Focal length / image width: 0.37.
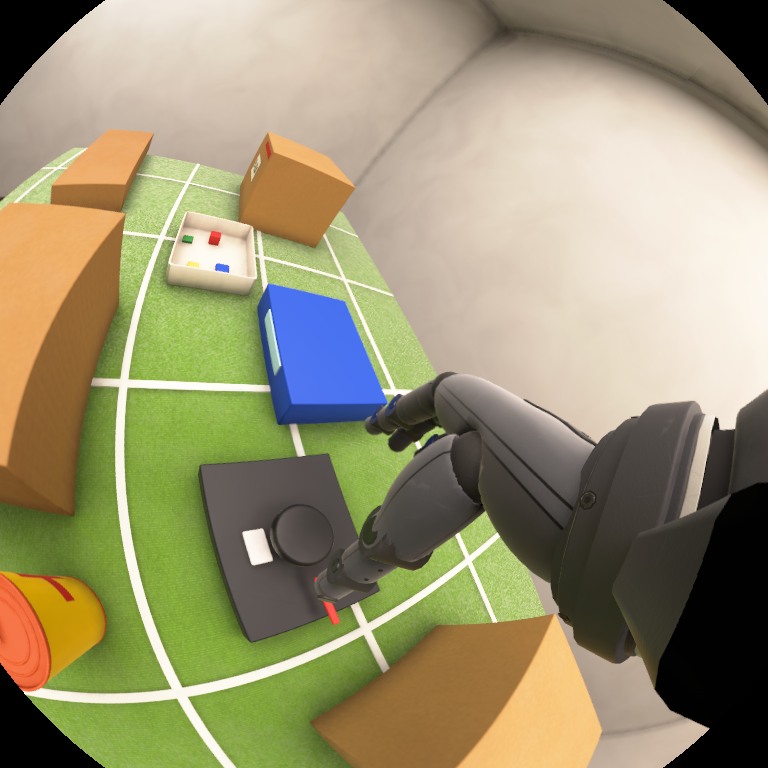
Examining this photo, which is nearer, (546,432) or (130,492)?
(546,432)

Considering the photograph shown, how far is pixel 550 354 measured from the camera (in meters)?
0.927

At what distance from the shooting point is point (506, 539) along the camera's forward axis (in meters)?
0.061

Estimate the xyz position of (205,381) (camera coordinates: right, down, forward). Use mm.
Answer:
(-204, -3, 284)

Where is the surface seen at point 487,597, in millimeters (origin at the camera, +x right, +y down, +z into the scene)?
(159, 328, 334)

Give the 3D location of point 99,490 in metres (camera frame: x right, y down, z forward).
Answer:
(-0.250, 0.094, 0.149)

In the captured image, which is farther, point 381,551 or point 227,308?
point 227,308

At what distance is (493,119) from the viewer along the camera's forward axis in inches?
39.76

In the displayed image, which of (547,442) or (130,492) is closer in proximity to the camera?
(547,442)

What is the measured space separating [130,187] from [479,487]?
78.5cm

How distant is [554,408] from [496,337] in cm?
37.1

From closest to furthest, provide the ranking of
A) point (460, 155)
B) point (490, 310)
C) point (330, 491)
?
1. point (330, 491)
2. point (490, 310)
3. point (460, 155)

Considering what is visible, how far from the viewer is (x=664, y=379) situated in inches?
23.97

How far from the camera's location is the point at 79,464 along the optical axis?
14.4 centimetres

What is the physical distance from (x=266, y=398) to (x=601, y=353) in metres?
1.009

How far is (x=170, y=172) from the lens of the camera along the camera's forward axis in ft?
1.475

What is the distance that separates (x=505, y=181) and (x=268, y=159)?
1.127 meters

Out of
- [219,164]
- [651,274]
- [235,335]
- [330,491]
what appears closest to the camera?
[330,491]

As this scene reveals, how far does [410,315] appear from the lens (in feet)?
4.739

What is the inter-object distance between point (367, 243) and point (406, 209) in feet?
1.204

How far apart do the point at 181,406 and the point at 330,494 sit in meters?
0.184

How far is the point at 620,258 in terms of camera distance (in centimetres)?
70.2

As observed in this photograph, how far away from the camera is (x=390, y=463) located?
15.31 inches
